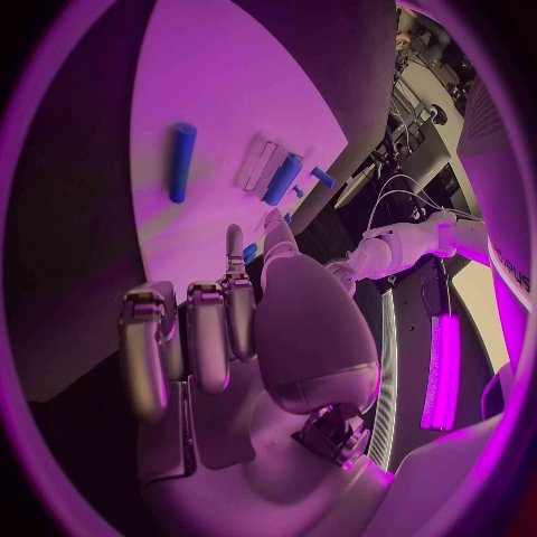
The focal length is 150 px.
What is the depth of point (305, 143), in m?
0.19
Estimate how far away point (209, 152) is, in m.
0.11
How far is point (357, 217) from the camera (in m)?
2.01
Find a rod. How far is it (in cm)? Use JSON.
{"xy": [181, 162], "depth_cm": 8.1}
